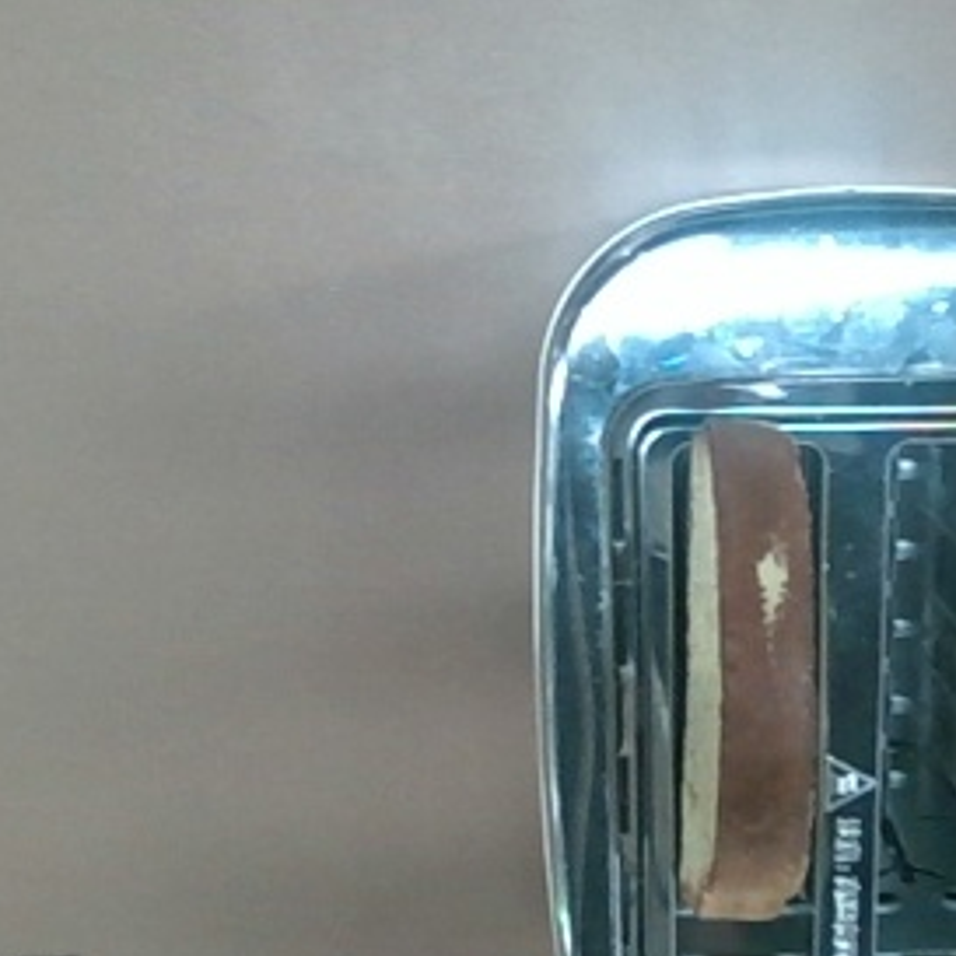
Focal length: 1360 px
Q1. Need to know how long the bread @ (747, 586) is before moving on. Give it in centimetres.
A1. ~10.7 cm

